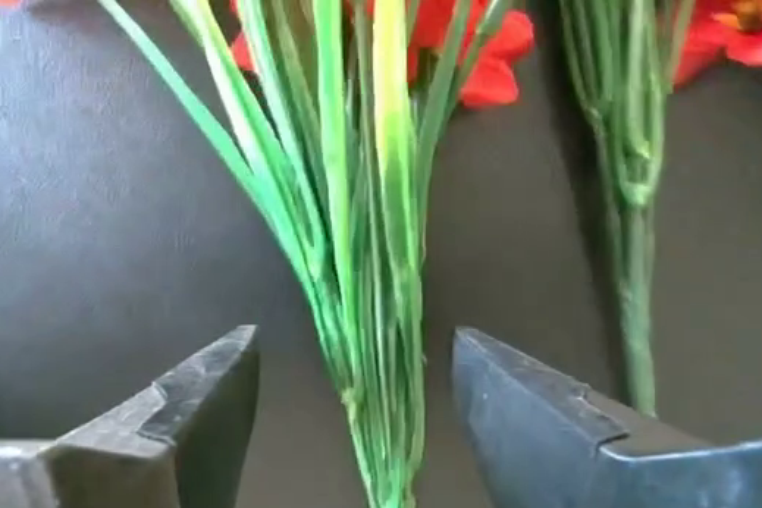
- Does the red flower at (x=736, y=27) lie within 15 centimeters of the gripper's fingertips in a direct line? Return JSON.
- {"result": true}
- Tell me whether the petal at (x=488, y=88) is left or right of the red flower in the image. Return JSON.
- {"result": "left"}
- With a forward move of 2.8 centimeters, do the fingertips end up short of where they'd be level with the petal? Return JSON.
- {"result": false}
- Which vertical direction in the frame moves the gripper away from the petal? Return JSON.
- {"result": "down"}
